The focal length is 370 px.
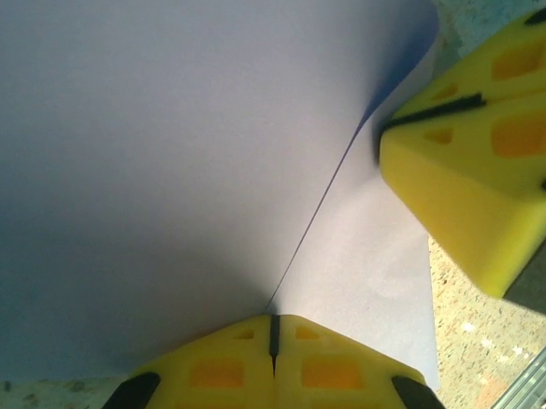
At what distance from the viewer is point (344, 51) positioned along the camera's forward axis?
74 millimetres

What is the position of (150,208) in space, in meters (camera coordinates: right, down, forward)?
(-0.022, 0.001, 0.064)

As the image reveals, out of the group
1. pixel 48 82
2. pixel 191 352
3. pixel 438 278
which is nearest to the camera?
pixel 48 82

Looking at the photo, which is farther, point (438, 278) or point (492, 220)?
point (438, 278)

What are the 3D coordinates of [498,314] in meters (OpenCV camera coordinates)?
(0.116, 0.056, 0.186)

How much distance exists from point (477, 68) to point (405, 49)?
0.02m

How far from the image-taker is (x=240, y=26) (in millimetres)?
61

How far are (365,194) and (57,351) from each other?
0.07 meters

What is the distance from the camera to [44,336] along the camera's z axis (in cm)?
6.3

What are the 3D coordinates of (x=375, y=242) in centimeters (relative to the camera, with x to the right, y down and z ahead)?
(2.9, 1.1, 10.5)

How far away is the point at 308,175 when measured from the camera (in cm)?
8.1

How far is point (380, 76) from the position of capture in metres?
0.08

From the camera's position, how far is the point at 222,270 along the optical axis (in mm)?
79

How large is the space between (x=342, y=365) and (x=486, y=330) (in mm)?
154

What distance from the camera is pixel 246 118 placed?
6.8 centimetres

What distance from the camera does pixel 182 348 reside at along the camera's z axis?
2.82 inches

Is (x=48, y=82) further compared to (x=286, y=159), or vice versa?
(x=286, y=159)

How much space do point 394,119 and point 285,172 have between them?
0.03m

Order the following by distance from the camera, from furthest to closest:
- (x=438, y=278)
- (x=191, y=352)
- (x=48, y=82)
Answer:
1. (x=438, y=278)
2. (x=191, y=352)
3. (x=48, y=82)

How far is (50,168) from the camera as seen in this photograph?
5.4cm

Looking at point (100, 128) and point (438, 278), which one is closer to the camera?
point (100, 128)

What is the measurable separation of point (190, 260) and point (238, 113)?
0.03 m
